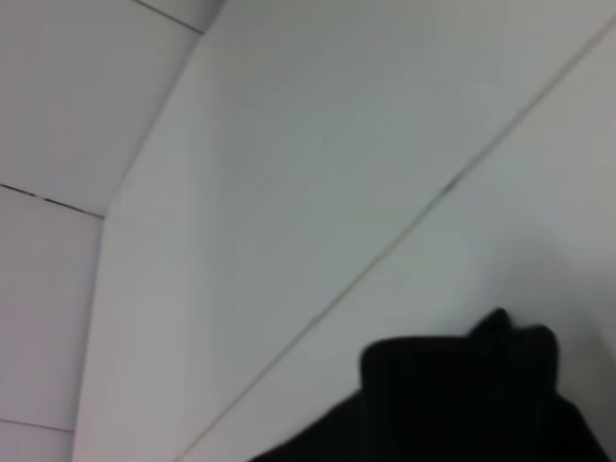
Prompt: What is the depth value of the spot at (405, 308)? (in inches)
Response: 13.9 inches

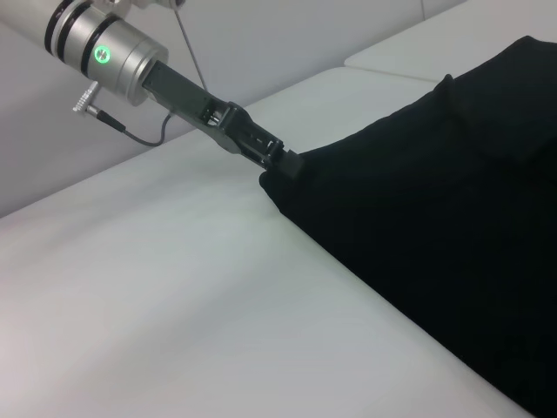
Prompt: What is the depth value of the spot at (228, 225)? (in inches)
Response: 18.8 inches

